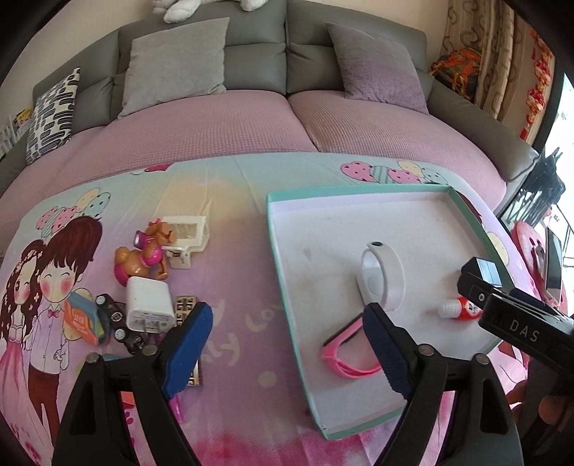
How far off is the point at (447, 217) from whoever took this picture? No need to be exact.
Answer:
0.27 metres
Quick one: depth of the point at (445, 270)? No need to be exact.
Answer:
0.21 metres
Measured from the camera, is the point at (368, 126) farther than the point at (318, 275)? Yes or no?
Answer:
Yes
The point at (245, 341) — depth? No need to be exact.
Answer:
0.17 metres
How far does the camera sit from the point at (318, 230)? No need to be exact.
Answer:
0.24 metres
